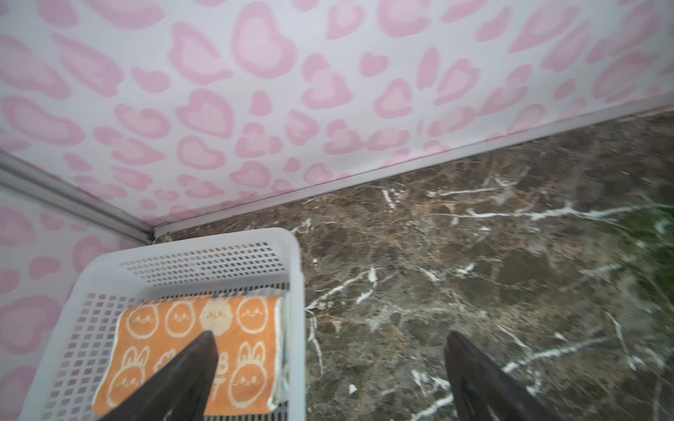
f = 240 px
**Question:** Checking: how far is the white basket at 297,277 from my camera right now? Answer in mm.
**Answer:** 284

**Question:** Checking: how far is pixel 112,181 from my camera right now? Answer in mm.
**Answer:** 402

**Question:** Checking: how far is pixel 594,268 from my camera right now? Answer in mm.
**Answer:** 310

**Question:** Checking: how far is pixel 414,196 from my camera right now? Answer in mm.
**Answer:** 409

